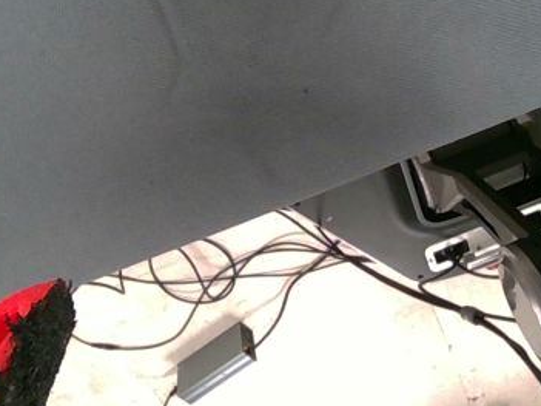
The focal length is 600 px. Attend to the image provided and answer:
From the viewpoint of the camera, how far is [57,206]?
211 millimetres

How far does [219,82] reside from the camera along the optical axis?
0.633ft

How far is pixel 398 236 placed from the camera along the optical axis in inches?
38.53

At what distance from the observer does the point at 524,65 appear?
0.204 metres

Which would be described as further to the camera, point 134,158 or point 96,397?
point 96,397

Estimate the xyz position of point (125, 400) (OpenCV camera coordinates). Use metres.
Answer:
(-0.373, 0.508, 1.581)

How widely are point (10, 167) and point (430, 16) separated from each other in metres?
0.147

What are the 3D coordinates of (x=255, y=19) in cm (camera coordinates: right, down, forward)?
(-0.5, -5.7, 18.3)

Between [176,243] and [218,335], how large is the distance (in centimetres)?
130.7

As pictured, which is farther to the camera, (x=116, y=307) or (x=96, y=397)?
(x=96, y=397)

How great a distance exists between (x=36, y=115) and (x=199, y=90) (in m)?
0.052

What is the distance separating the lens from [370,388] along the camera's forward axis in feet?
5.497

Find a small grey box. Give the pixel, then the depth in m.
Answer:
(215,358), 1.471 m

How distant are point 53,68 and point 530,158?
72.3 cm

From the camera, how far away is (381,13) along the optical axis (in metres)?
0.187

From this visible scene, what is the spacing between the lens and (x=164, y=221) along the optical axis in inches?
8.66

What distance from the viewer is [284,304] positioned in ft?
4.815

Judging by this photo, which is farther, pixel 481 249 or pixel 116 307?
pixel 116 307
